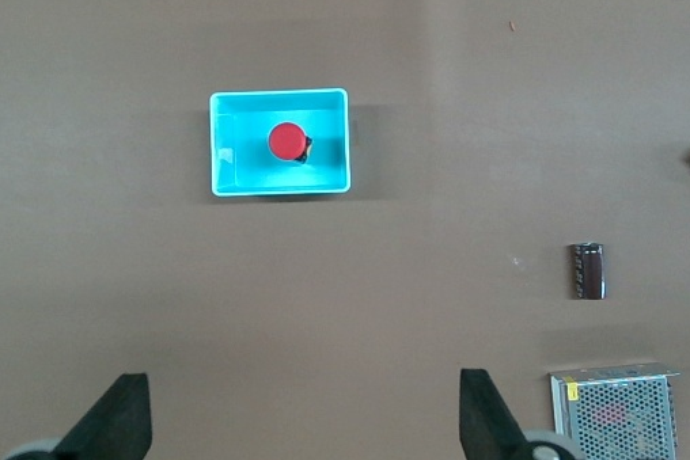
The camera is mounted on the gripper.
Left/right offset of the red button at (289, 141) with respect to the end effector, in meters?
left: 0.042
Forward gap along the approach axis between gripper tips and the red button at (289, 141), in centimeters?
38.1
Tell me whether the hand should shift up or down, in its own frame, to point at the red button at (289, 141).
up
